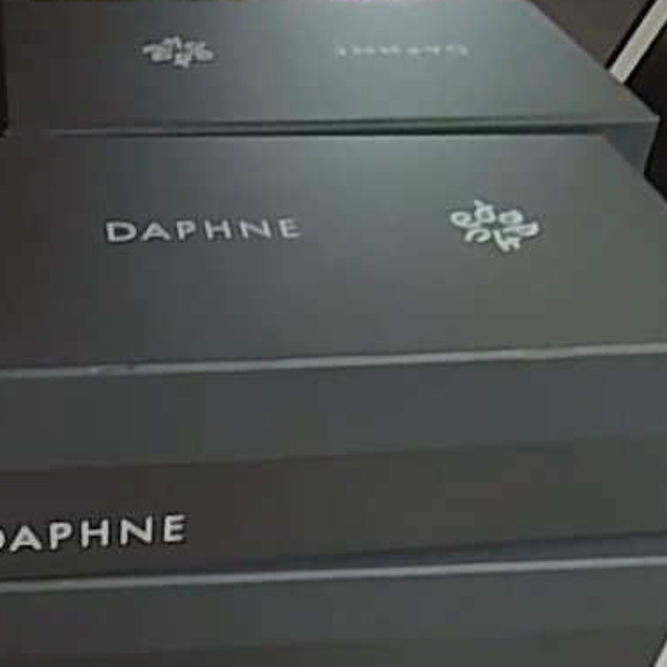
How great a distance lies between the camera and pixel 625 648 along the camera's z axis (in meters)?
0.458

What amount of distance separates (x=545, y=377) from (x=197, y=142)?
18.7 centimetres

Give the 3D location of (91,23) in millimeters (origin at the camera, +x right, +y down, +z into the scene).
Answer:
(-119, -151, 528)

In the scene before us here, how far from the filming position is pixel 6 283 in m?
0.481

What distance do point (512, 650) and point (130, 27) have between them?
0.338m

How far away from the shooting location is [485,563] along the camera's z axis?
415 mm

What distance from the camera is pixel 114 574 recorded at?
0.377 m

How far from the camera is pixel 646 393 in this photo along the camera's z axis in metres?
0.383

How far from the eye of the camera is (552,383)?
373 mm

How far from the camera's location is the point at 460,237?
0.424m

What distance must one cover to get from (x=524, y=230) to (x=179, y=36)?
0.682 ft

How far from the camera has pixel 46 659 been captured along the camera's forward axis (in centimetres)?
39.3

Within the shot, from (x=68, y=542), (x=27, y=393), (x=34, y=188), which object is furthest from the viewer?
(x=34, y=188)

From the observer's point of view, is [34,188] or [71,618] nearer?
[71,618]

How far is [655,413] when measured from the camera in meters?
0.389

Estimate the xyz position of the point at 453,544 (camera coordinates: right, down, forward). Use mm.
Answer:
(46, 81, 411)

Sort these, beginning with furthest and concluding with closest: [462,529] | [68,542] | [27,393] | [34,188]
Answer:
[34,188]
[462,529]
[68,542]
[27,393]

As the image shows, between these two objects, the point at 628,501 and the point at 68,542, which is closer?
the point at 68,542

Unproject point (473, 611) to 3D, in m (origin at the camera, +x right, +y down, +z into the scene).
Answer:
(0.055, 0.109, 0.421)

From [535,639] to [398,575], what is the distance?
0.072m

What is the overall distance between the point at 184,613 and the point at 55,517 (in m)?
0.069

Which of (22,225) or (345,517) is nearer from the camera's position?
(345,517)

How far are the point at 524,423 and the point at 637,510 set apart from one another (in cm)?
7.6
